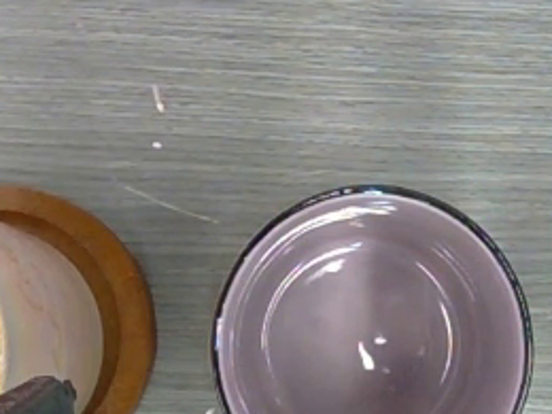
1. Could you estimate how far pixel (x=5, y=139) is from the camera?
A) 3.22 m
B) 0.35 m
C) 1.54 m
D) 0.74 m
B
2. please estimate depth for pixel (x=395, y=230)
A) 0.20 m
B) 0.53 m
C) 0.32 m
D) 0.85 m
C
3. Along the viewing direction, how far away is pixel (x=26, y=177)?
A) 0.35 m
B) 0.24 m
A
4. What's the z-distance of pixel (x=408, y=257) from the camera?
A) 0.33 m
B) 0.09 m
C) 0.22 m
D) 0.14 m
A
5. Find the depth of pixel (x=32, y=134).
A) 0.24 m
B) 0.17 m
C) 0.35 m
C
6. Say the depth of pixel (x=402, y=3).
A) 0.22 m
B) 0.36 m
B
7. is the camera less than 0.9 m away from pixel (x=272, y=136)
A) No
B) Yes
B
